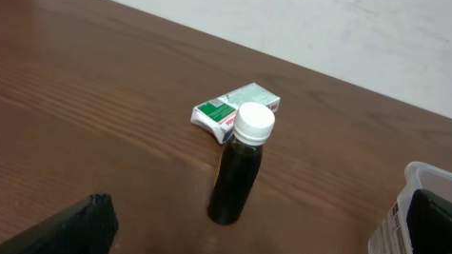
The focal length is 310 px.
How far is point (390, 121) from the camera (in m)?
0.53
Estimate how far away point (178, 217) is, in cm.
27.1
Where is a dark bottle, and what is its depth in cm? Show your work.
Location: (255, 119)
Edge pixels: (220, 157), (258, 169)
Span in pixels = √((258 − 220)² + (169 − 157)²) = 40 px
Physical span ≈ 3.2 cm
Depth = focal length × physical span / span in pixels = 310 × 3.2 / 40 = 24.8 cm
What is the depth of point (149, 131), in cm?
35.0
